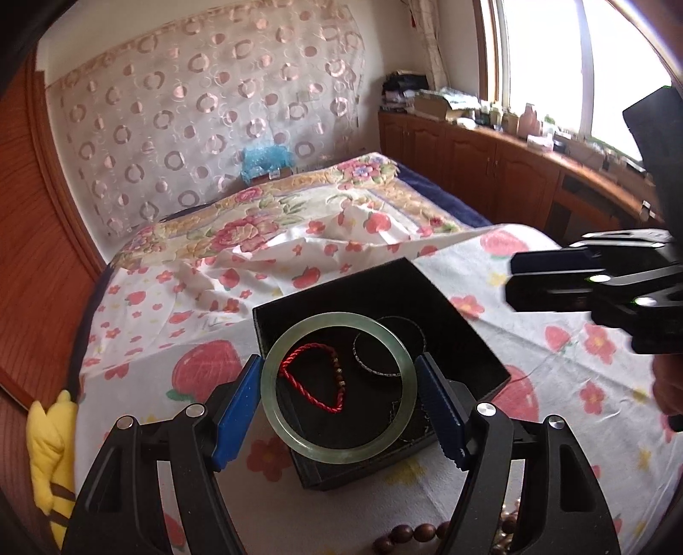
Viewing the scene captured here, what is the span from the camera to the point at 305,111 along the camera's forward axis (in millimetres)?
1570

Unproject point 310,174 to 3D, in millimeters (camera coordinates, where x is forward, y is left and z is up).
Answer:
(1189, 150, 566)

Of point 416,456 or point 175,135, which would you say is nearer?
point 416,456

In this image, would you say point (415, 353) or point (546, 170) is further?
point (546, 170)

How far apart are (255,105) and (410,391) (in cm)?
196.4

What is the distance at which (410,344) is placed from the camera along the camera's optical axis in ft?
0.652

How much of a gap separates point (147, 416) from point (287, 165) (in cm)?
182.4

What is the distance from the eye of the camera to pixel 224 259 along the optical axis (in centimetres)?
76.9

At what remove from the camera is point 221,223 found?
3.298 feet

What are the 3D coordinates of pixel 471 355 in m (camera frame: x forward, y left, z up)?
(0.153, -0.085, -0.042)

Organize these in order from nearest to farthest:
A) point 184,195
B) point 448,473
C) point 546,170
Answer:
point 448,473, point 546,170, point 184,195

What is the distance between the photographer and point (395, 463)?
0.474 feet

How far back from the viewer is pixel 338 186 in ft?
3.682

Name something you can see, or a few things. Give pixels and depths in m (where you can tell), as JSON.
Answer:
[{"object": "strawberry-print sheet", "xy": [533, 349], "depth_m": 0.189}, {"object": "square black box", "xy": [460, 337], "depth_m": 0.161}, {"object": "twisted red cord bracelet", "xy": [313, 375]}]

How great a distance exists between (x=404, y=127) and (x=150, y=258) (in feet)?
5.932

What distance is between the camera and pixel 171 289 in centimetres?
70.9

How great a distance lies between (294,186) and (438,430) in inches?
47.72

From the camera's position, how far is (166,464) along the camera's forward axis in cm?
14.1
